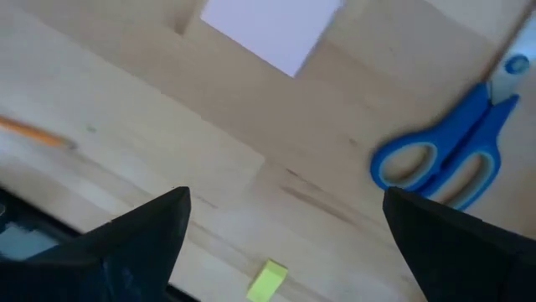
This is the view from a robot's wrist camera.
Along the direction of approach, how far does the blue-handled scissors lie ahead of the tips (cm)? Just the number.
6.8
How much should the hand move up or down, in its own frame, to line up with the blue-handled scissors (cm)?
0.3 up
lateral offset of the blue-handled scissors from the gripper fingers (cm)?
11.3 right
